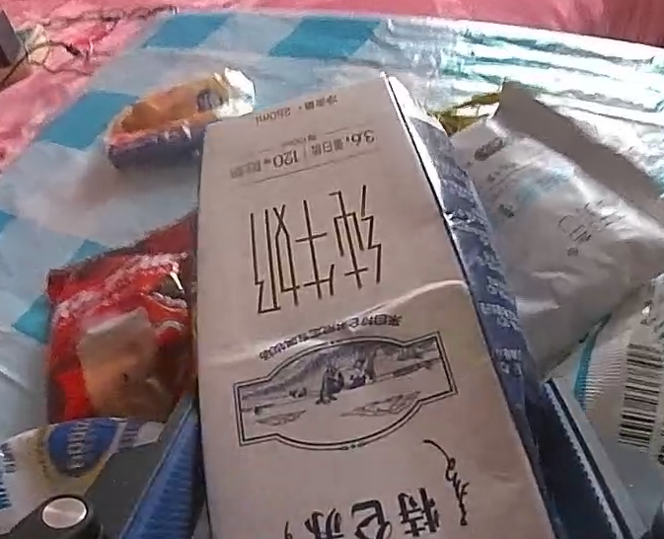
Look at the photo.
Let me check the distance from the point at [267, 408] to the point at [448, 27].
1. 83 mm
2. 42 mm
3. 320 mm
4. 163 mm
3
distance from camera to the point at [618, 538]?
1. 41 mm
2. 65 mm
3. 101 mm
2
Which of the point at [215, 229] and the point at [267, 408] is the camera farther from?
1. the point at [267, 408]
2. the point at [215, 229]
2
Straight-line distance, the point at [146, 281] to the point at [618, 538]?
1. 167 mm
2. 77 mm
1
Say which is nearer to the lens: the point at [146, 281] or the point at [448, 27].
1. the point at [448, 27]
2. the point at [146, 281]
2
